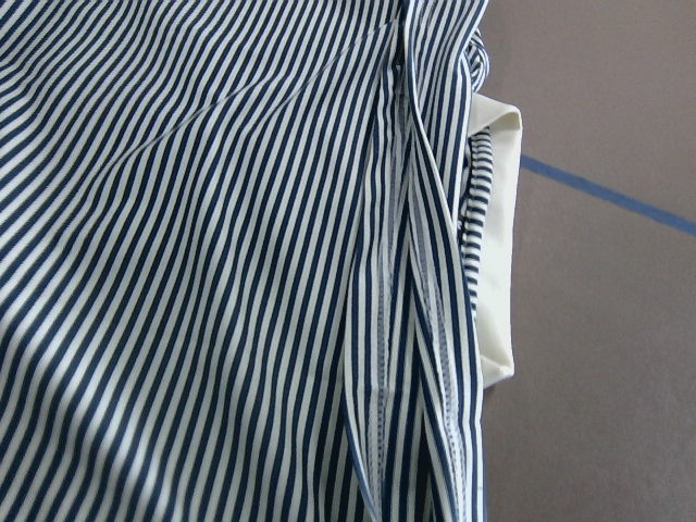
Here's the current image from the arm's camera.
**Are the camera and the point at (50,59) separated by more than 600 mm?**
no

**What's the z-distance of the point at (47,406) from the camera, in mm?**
roughly 187 mm

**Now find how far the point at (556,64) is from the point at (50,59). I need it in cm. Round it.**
roughly 32 cm

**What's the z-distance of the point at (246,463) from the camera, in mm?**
roughly 191 mm

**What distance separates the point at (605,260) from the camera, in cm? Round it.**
roughly 28 cm

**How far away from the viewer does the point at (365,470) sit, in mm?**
roughly 193 mm

